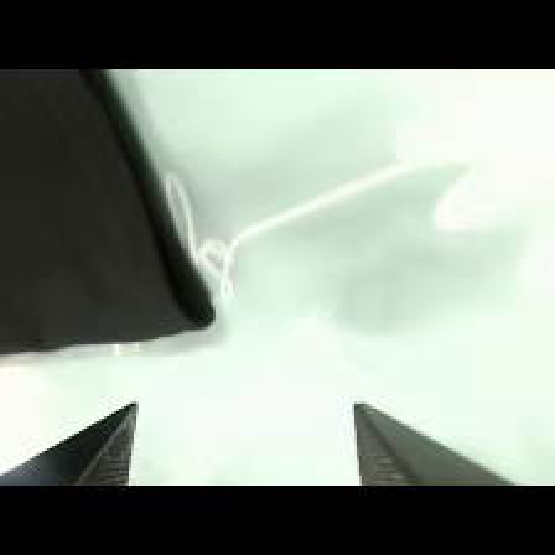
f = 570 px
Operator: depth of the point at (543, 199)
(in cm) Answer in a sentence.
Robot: The point at (543, 199) appears at a camera distance of 14.4 cm.
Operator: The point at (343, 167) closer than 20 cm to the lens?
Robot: Yes.
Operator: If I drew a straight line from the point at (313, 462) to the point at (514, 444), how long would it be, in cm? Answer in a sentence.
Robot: The distance separating the point at (313, 462) and the point at (514, 444) is roughly 8.5 cm.
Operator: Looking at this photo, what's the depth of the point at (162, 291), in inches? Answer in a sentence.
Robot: The camera sees the point at (162, 291) at a depth of 8.9 in.
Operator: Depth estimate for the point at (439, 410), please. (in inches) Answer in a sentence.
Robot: The distance between the lens and the point at (439, 410) is 7.7 in.
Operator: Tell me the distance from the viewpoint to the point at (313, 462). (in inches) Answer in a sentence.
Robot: The point at (313, 462) lies at roughly 9.7 in from the camera.
